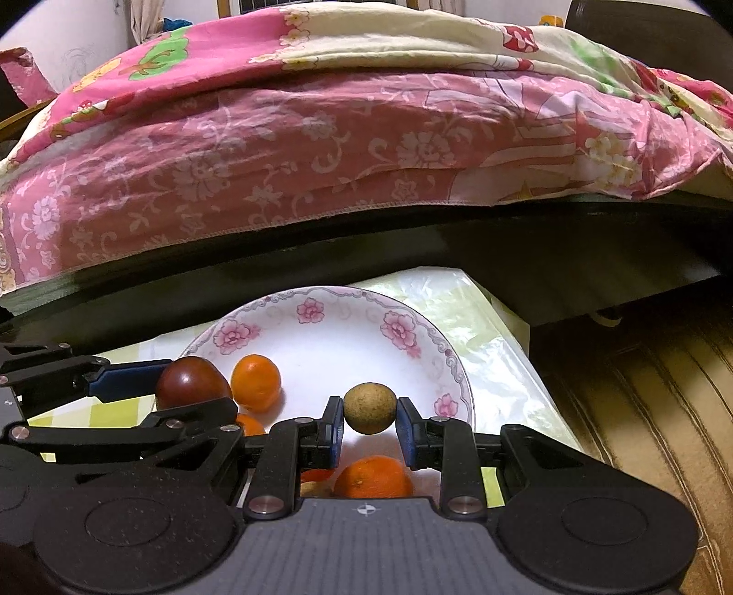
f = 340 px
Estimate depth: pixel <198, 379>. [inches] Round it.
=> 6in
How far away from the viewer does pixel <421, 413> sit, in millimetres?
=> 182mm
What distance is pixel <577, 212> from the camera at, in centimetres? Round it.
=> 27cm
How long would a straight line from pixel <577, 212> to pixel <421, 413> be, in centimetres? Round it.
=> 25cm
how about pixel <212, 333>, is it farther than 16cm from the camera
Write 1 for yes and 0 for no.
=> 1
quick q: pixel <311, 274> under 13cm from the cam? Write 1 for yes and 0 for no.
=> 0
